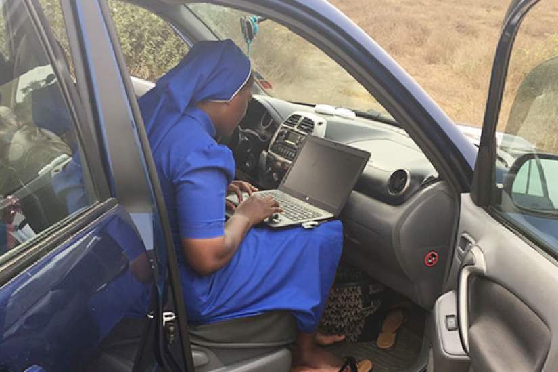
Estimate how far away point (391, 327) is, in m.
2.81
